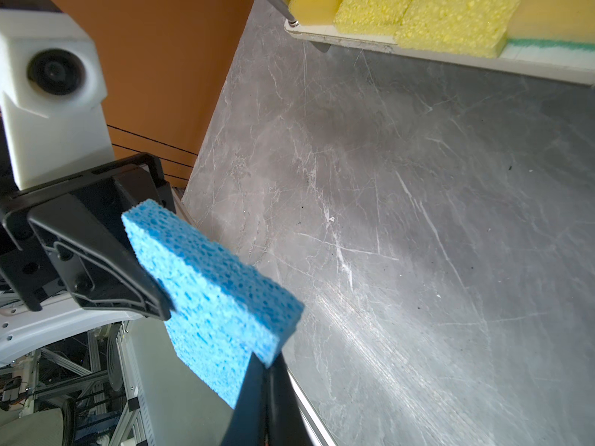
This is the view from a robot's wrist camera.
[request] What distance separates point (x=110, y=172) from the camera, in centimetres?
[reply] 13.9 centimetres
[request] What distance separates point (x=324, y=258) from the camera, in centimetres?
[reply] 33.8 centimetres
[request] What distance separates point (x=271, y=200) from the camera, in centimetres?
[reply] 40.7 centimetres
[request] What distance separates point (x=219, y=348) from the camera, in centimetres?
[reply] 9.7 centimetres
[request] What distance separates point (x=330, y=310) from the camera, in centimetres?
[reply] 32.6 centimetres
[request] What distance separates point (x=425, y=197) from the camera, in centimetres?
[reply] 27.2 centimetres
